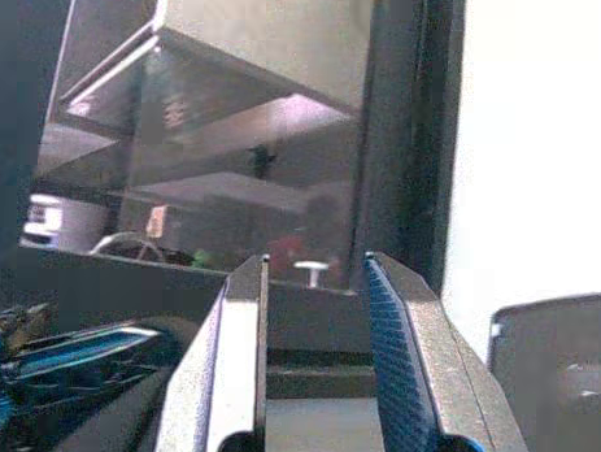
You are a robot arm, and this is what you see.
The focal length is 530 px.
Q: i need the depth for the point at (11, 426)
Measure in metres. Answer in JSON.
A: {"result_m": 0.17}
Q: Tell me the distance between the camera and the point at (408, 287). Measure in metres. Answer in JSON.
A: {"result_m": 0.09}
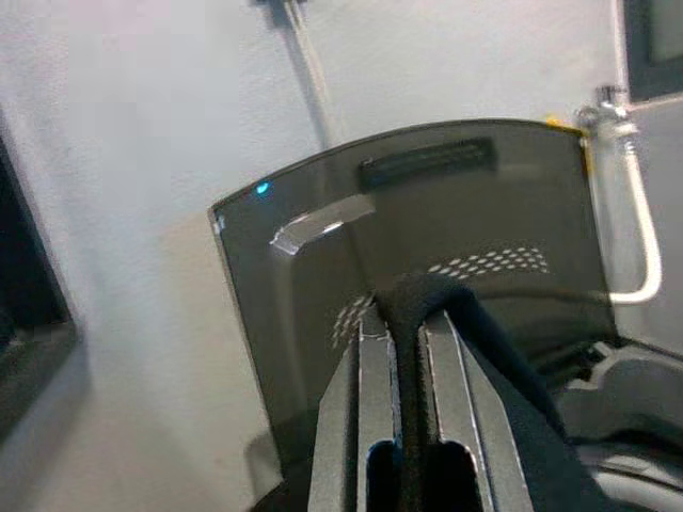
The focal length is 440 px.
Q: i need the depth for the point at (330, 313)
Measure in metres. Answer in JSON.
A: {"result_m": 0.40}
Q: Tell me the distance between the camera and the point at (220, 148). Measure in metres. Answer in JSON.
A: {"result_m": 0.50}
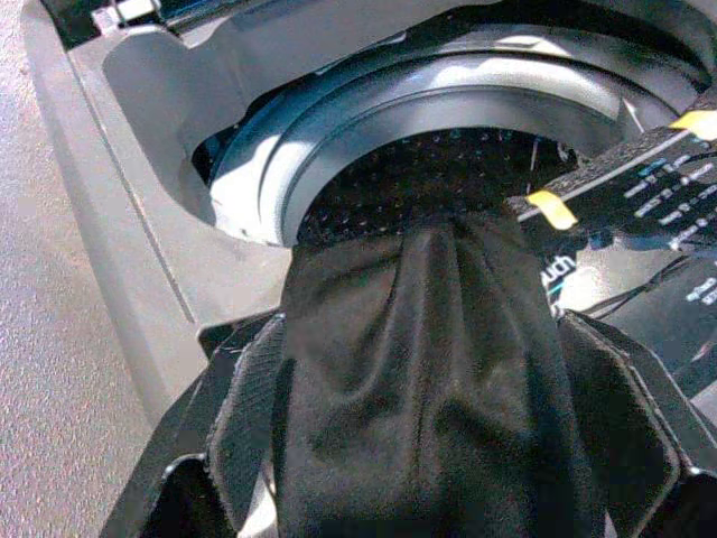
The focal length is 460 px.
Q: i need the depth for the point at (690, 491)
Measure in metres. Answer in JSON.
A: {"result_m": 0.07}
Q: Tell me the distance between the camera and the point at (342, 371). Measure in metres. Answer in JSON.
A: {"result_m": 0.13}
